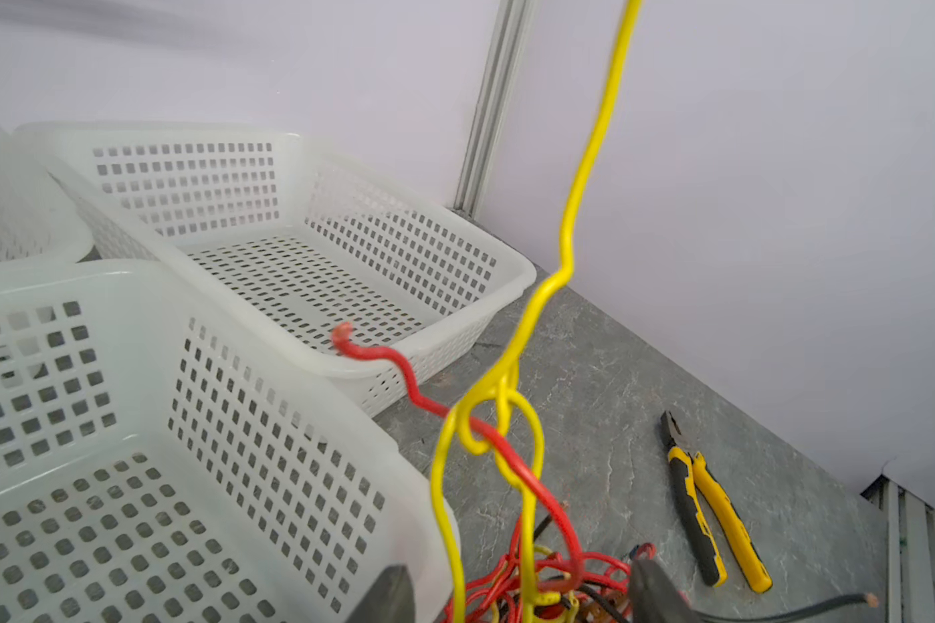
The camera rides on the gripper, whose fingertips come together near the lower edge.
[request] I want to know the distance between the gripper fingertips and the white basket at <140, 509>.
a: 27.2 cm
b: 48.0 cm
c: 84.9 cm
d: 15.4 cm
[reply] a
